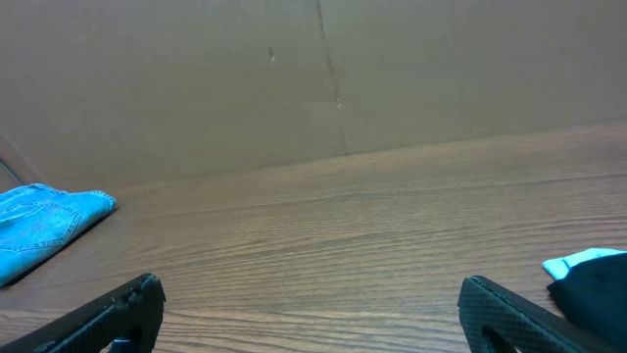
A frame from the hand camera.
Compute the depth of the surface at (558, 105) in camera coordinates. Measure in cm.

52.3 centimeters

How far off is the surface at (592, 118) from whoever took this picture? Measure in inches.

20.6 inches

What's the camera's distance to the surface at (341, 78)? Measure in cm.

57.2 centimeters

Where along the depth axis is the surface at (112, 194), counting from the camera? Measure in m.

0.761 meters

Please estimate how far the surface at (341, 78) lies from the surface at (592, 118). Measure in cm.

42.3 centimeters

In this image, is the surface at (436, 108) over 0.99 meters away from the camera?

nope

